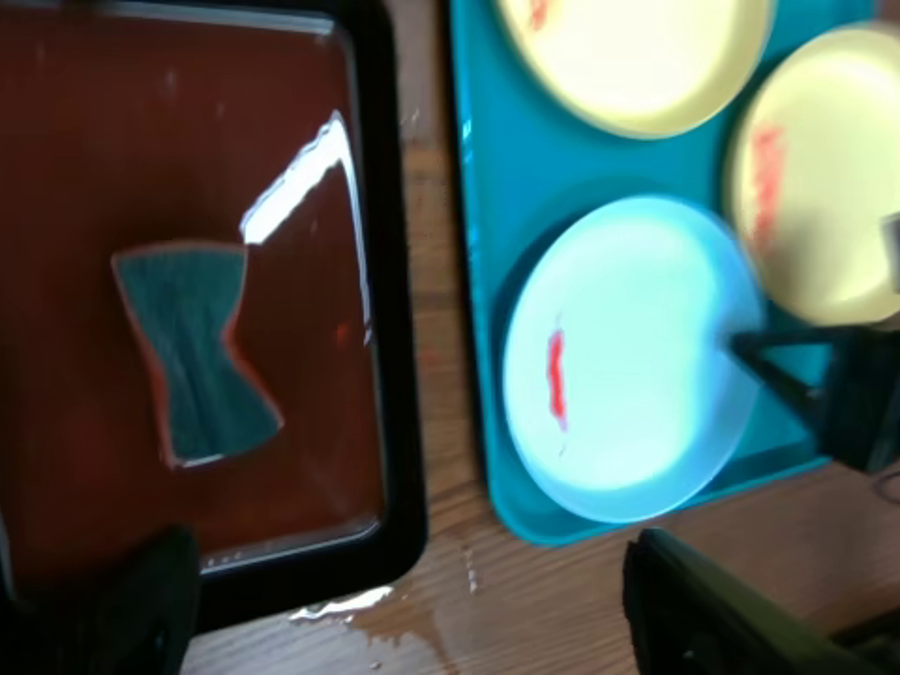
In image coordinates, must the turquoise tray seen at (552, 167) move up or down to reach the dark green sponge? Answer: down
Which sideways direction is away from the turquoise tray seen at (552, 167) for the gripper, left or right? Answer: left
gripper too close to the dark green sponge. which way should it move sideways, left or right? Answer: right
